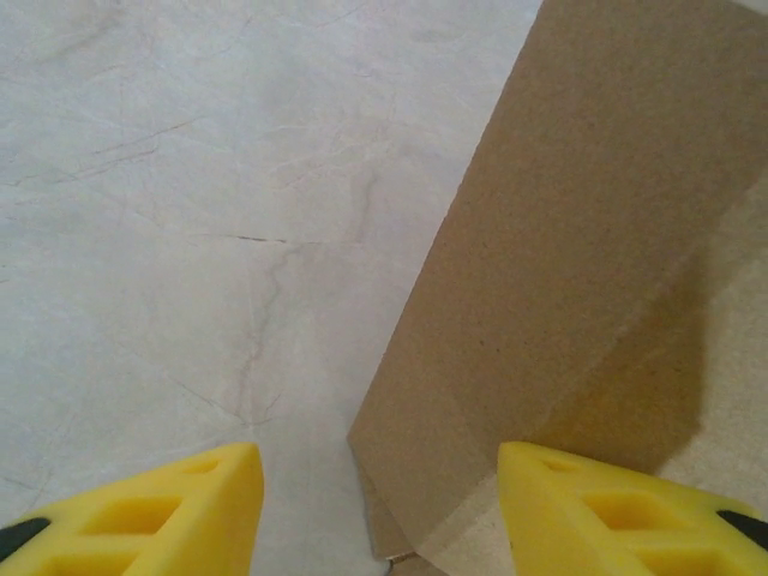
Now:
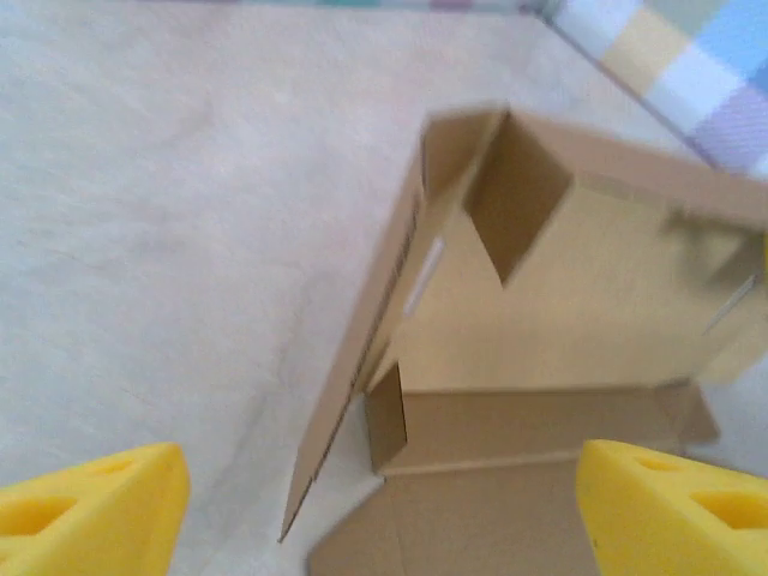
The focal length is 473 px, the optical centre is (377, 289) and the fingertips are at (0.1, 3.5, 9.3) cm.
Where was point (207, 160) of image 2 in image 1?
[115, 81]
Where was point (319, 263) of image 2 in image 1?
[289, 229]
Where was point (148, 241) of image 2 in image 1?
[26, 216]
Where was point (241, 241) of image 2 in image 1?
[176, 206]
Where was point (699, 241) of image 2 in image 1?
out of view
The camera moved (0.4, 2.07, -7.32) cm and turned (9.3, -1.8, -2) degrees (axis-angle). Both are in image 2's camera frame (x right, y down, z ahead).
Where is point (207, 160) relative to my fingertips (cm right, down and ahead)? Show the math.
Match in image 1: (115, 81)
Lens distortion: small
Corrected for the turn = (115, 81) rotated by (-9.3, 1.8, 2) degrees = (153, 162)
Parallax in x = 153 − 207 = -54 px
Pixels from centre = 153 − 377 = -224 px
Depth = (focal length × move right − pixels from centre × move ahead) ÷ parallax = (473 × 0.4 − (-224) × (-7.32)) ÷ (-54) = (189.2 − 1639.68) ÷ (-54) = -1450.48 ÷ (-54) = 26.9 cm
Right of the camera = (x − centre x) × depth ÷ focal length = (207 − 377) × 26.9 ÷ 473 = -9.7 cm
Down from the camera = (y − centre y) × depth ÷ focal length = (160 − 289) × 26.9 ÷ 473 = -7.3 cm
Offset = (right, down, depth) − fingertips = (-9.7, -7.3, 26.9) − (0.1, 3.5, 9.3) = (-9.8, -10.8, 17.6) cm
Would the fingertips close on that exact spot? no
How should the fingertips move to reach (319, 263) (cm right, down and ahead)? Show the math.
Match in image 1: (289, 229)
Lens distortion: small
Corrected for the turn = (289, 229) rotated by (-9.3, 1.8, 2) degrees = (306, 303)
Parallax in y = 303 − 263 = 40 px
Pixels from centre = 303 − 289 = 14 px
Depth = (focal length × move down − pixels from centre × move ahead) ÷ parallax = (473 × 2.07 − 14 × (-7.32)) ÷ 40 = (979.11 − (-102.48)) ÷ 40 = 1081.59 ÷ 40 = 27.0 cm
Right of the camera = (x − centre x) × depth ÷ focal length = (319 − 377) × 27.0 ÷ 473 = -3.3 cm
Down from the camera = (y − centre y) × depth ÷ focal length = (263 − 289) × 27.0 ÷ 473 = -1.5 cm
Offset = (right, down, depth) − fingertips = (-3.3, -1.5, 27.0) − (0.1, 3.5, 9.3) = (-3.4, -5.0, 17.7) cm
Would the fingertips close on that exact spot? no
